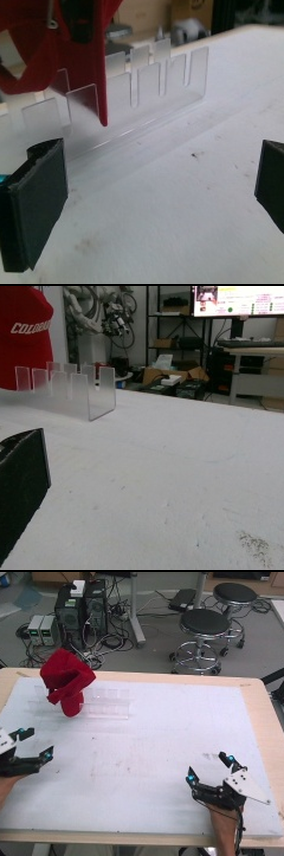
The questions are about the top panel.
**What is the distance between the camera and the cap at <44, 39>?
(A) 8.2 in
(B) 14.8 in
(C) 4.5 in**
A

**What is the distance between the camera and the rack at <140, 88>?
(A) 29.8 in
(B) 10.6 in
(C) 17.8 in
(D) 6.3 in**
B

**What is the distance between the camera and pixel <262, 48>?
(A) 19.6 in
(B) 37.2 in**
A

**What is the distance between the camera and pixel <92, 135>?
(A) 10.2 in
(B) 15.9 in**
A

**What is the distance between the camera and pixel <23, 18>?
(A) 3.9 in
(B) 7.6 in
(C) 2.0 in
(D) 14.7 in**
B

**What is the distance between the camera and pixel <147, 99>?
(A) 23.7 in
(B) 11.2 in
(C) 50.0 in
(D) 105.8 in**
B

